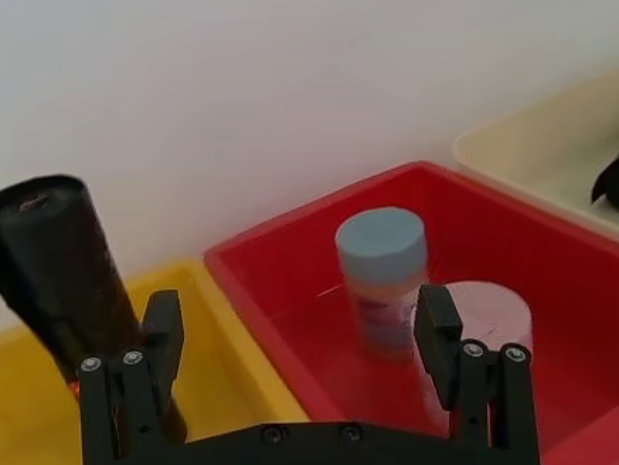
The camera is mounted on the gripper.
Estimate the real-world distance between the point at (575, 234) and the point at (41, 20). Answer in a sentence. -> The distance of the point at (575, 234) from the point at (41, 20) is about 30.9cm.
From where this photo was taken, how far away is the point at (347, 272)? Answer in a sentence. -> The distance from the camera to the point at (347, 272) comes out to 31.4cm.
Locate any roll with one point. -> (57, 267)
